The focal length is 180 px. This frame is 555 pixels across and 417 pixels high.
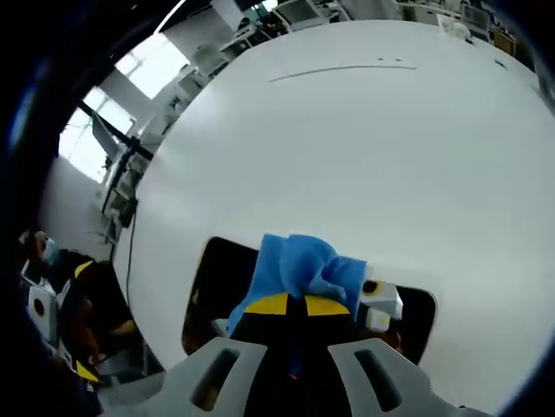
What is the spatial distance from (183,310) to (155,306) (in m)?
0.09

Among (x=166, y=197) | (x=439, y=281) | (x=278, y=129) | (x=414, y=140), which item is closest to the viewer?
(x=439, y=281)

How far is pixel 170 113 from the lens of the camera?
3.40 meters

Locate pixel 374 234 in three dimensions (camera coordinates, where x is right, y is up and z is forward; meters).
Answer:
(0.065, -0.017, 0.129)

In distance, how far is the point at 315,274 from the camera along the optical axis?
0.10 metres

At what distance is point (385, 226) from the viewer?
128mm

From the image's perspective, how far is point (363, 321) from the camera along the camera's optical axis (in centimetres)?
10.1

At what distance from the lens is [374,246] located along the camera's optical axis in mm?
126

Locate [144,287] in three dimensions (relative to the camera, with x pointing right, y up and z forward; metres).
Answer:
(-0.272, -0.141, 0.240)

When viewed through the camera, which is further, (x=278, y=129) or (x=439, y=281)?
(x=278, y=129)

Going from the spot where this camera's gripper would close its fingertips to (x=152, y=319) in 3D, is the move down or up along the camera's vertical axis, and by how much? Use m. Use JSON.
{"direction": "down", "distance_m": 0.124}

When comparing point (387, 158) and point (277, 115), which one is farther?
point (277, 115)

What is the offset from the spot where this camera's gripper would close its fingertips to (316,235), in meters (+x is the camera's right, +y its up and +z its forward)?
(0.011, 0.036, 0.022)

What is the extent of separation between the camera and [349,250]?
5.26 inches

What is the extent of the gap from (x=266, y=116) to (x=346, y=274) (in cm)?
25.0

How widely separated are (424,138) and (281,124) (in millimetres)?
180

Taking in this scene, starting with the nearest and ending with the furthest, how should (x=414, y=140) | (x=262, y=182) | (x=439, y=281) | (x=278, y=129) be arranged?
1. (x=439, y=281)
2. (x=414, y=140)
3. (x=262, y=182)
4. (x=278, y=129)

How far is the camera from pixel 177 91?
310.6 centimetres

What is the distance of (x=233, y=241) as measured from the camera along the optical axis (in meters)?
0.18

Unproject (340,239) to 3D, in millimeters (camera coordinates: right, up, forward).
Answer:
(40, -21, 140)

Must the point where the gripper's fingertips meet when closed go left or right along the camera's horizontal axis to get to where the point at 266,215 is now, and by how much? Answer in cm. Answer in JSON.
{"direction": "left", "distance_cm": 3.4}

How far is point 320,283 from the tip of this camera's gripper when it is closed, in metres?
0.03

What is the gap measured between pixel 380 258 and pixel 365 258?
0.45 inches

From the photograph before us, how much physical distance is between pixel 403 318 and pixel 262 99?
36.7 centimetres

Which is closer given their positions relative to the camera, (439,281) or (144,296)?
(439,281)

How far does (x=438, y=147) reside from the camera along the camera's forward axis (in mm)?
126
